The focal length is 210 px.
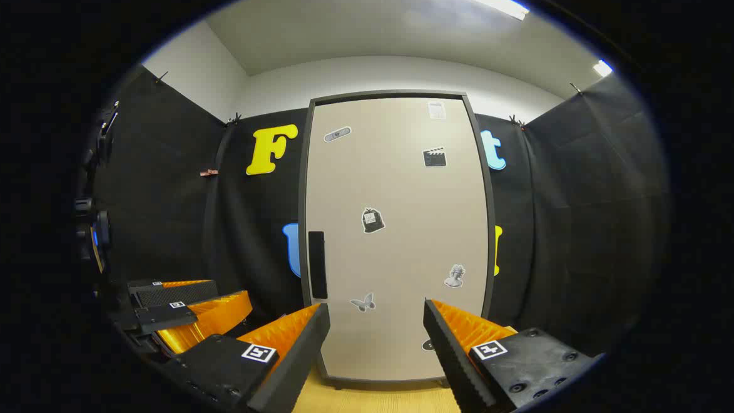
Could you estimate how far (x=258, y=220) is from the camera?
2.753 ft

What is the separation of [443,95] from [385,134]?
193 mm

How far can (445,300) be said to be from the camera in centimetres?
31.6

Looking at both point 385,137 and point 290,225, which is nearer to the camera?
point 385,137

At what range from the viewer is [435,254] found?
335 millimetres

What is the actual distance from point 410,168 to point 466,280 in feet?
0.86

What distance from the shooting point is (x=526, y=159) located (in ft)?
2.97

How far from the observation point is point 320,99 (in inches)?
16.20

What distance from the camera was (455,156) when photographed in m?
0.36

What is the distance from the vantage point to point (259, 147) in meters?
0.91

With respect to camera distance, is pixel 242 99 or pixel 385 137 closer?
pixel 385 137

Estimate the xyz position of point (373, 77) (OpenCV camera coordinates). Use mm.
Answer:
(39, -1093, 1211)

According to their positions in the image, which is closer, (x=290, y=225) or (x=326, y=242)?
(x=326, y=242)

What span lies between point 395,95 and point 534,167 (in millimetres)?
1002

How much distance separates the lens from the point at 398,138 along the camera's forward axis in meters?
0.38

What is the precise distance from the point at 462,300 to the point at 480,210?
19.9 centimetres

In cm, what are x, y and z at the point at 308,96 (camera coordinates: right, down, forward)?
(-40.9, -86.2, 114.9)

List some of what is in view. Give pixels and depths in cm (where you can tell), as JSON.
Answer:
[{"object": "tall beige cabinet", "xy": [403, 246], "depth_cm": 34.5}, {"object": "pale wooden table", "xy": [403, 406]}]
